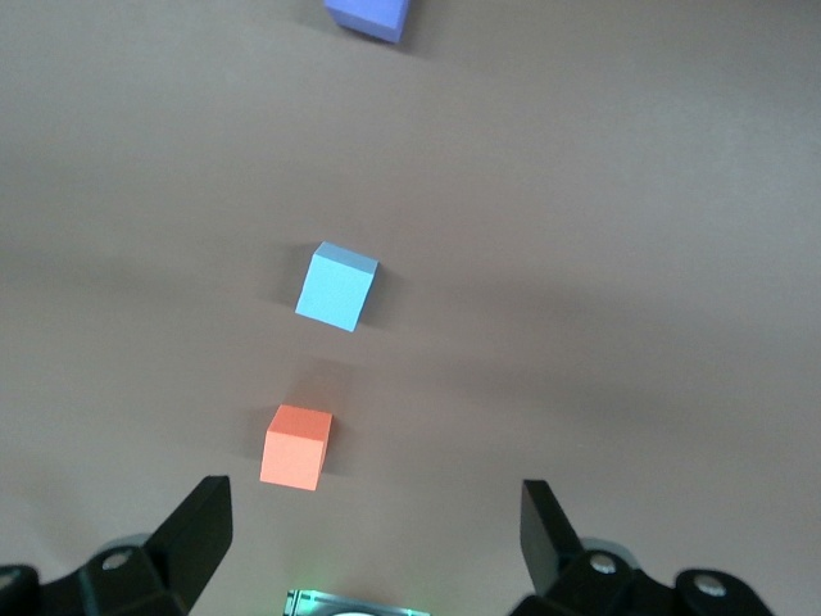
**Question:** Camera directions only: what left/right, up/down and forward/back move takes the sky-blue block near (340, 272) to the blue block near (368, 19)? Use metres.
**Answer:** Right by 0.03 m, up by 0.20 m, back by 0.06 m.

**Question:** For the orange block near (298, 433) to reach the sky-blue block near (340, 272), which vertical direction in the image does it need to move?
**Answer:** Up.

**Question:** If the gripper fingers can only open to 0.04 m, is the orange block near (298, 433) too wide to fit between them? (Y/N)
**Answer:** Y.

